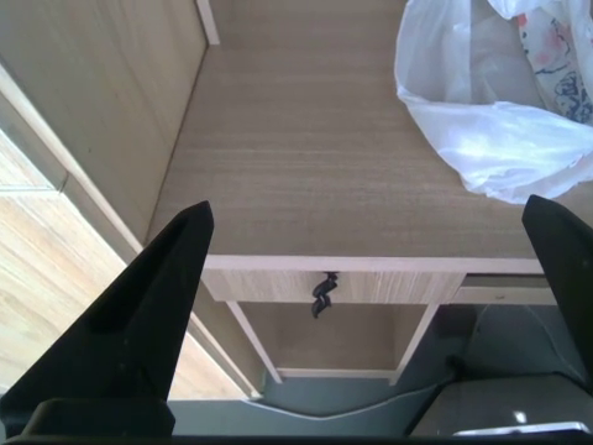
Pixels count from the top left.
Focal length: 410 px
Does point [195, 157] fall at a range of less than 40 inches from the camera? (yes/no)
yes

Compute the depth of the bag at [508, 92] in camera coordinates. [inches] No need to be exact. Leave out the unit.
19

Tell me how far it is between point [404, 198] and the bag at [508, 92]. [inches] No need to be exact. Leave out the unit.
9

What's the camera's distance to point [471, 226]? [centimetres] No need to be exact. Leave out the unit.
39

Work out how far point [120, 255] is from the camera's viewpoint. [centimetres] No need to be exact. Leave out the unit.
38

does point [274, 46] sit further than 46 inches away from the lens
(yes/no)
no

